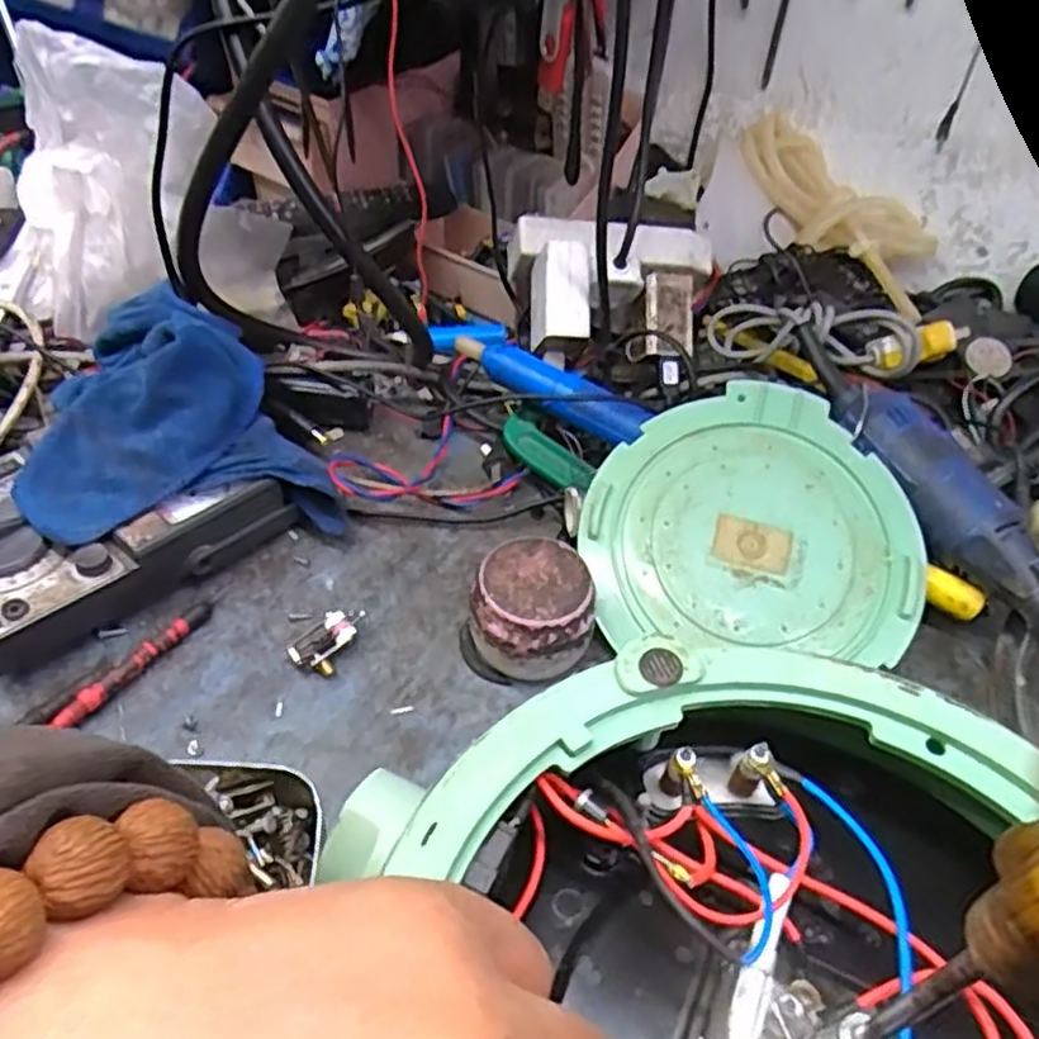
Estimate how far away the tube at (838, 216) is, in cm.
63.1
